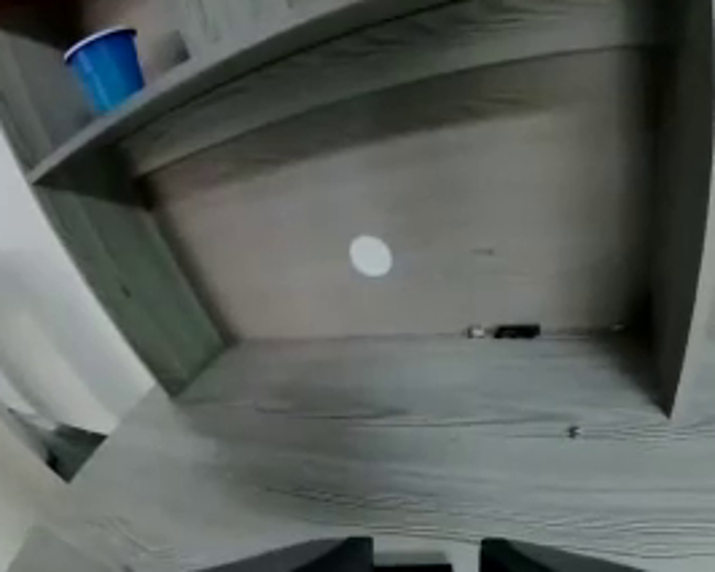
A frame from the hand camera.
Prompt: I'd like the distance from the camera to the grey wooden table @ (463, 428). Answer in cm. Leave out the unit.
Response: 34.4

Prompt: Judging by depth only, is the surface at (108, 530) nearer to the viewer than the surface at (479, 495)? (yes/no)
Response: no

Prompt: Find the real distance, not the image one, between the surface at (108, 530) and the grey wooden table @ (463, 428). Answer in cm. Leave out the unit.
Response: 40.2

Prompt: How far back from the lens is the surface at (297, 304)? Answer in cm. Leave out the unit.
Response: 55.2

